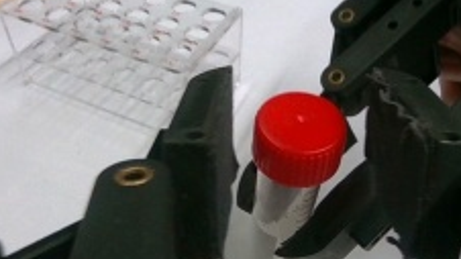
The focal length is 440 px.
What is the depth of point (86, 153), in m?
0.306
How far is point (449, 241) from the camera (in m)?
0.075
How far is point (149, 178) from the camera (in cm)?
7.2
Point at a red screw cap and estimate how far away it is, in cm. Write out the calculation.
Pixel: (298, 141)
Edge pixels: (299, 92), (299, 186)
Size in pixels = 186 − 92 = 94 px
Physical size ≈ 2.3 cm
Depth = focal length × physical size / size in pixels = 440 × 2.3 / 94 = 10.8 cm
